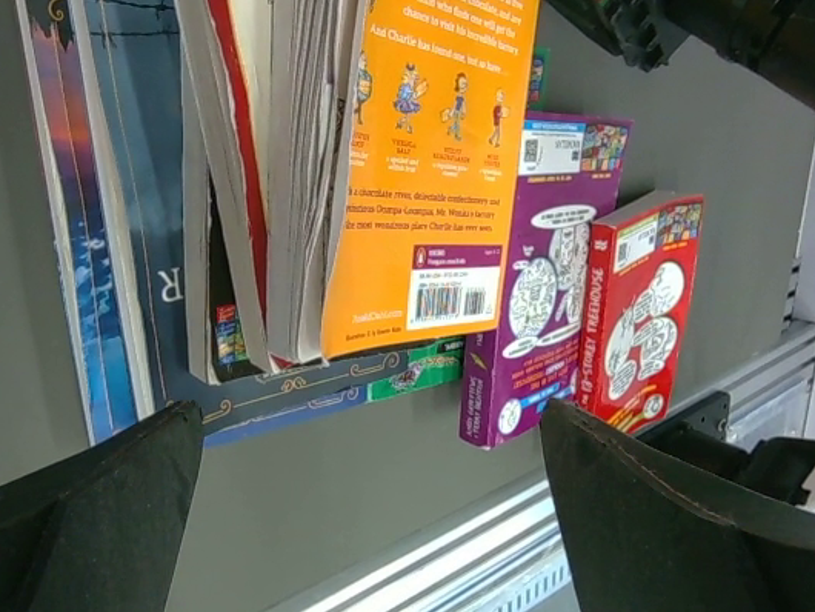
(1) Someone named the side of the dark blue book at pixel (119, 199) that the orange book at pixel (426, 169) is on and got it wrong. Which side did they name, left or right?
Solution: left
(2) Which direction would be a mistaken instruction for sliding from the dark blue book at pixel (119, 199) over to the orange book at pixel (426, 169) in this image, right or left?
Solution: left
